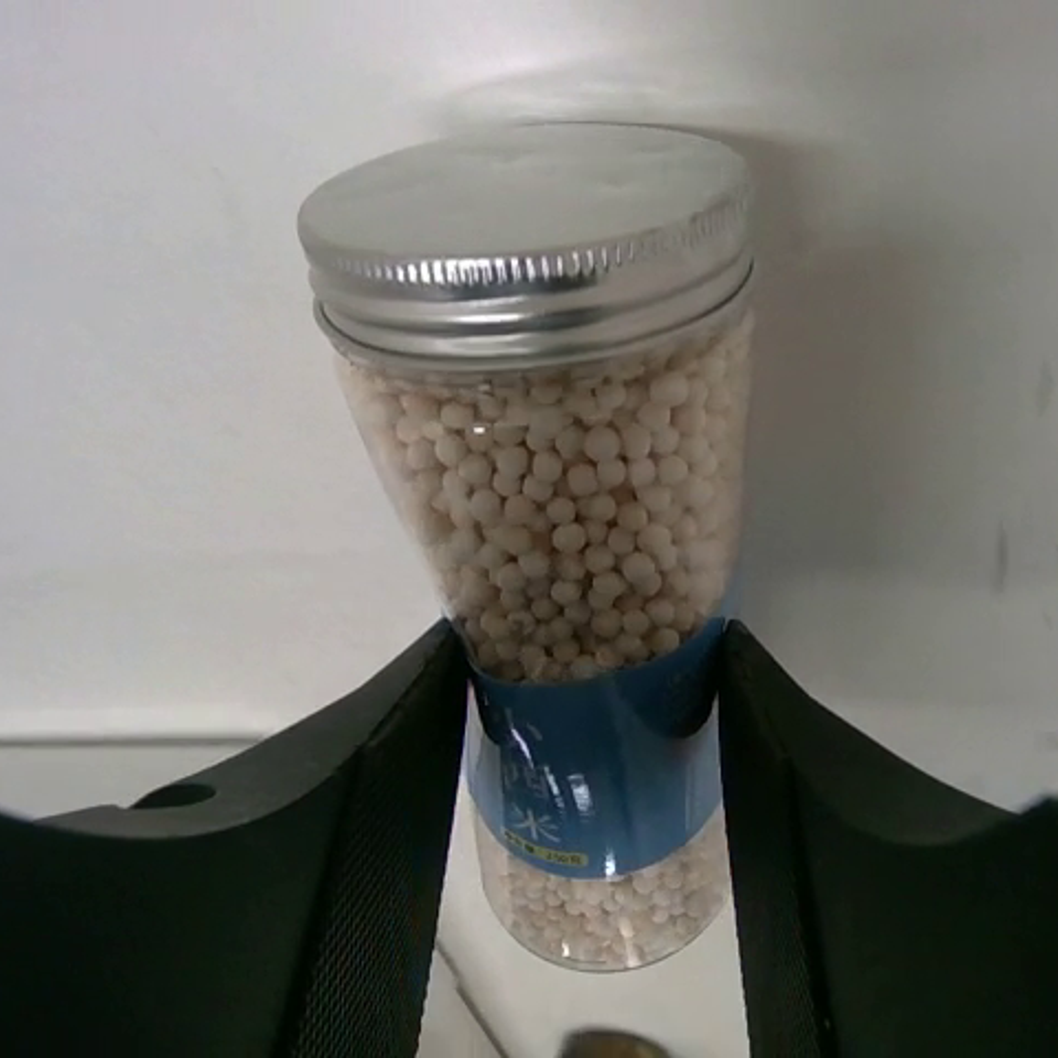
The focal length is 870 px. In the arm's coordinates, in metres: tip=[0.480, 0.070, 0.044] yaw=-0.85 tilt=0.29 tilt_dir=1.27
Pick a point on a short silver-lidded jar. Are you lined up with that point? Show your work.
Short silver-lidded jar: pixel (532, 287)
Where the gripper would land: (596, 638)
Offset right in the image ≈ -0.002 m
Offset up in the image ≈ 0.069 m
Image right, in the arm's axes = (cos(yaw), sin(yaw)) = (cos(-0.85), sin(-0.85)) = (0.660, -0.751)
Image up, in the arm's axes = (-sin(yaw), cos(yaw)) = (0.751, 0.660)
Move = offset right · image right + offset up · image up = -0.002 · (0.660, -0.751) + 0.069 · (0.751, 0.660) = (0.050, 0.047) m
Target = tip + move = (0.480, 0.070) + (0.050, 0.047) = (0.530, 0.117) m
Distance to move = √(0.050² + 0.047²) = 0.069 m
Lined up (within 0.02 m)? 0.069 ≥ 0.02, so no
